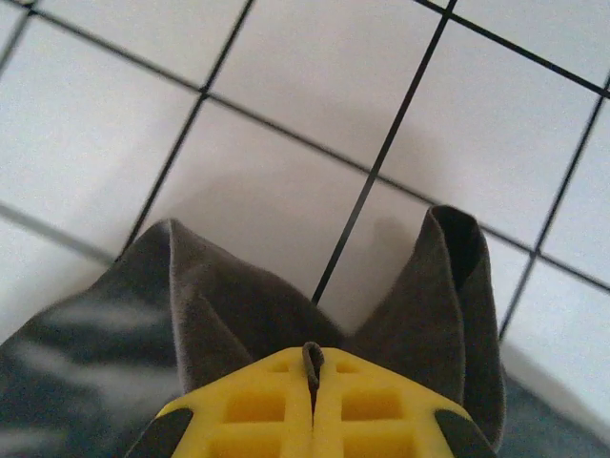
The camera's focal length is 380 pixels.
In this image, the depth of the spot at (x=455, y=71) is roughly 206 millimeters.
The z-distance from the camera to the spot at (x=510, y=189) is 206 millimeters.
Looking through the camera, the spot at (x=172, y=234) is about 181 millimeters away.
The distance of the spot at (x=295, y=379) from the spot at (x=172, y=234) is about 126 millimeters.
For the spot at (x=295, y=379) versus the spot at (x=129, y=407), the deeper object is the spot at (x=129, y=407).
Of the spot at (x=437, y=426) and the spot at (x=95, y=33), the lower depth value goes to the spot at (x=437, y=426).
